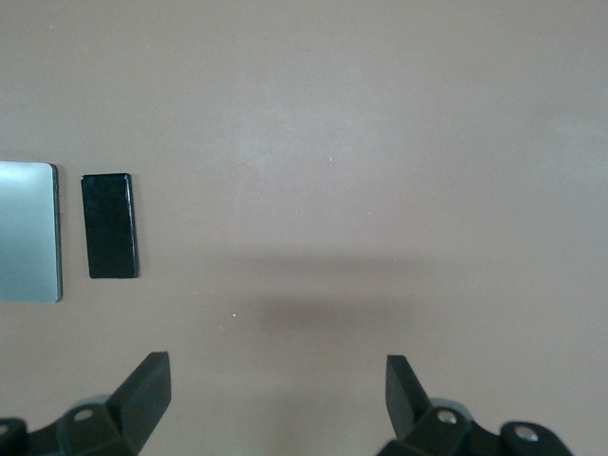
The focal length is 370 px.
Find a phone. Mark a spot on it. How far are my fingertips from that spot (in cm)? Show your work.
Where the fingertips would meet: pixel (282, 363), depth ~ 16.4 cm
Phone: pixel (106, 192), depth ~ 54.2 cm
Ahead = object depth - fingertip depth = 54.2 - 16.4 = 37.8 cm
Right of the fingertips ~ -28.5 cm
Down from the fingertips ~ -11.5 cm
Straight-line distance = sqrt(ahead**2 + right**2 + down**2) = sqrt(37.8**2 + (-28.5)**2 + (-11.5)**2) = 48.7 cm
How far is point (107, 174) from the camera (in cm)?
53.9
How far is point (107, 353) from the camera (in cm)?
57.7
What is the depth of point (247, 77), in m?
0.53
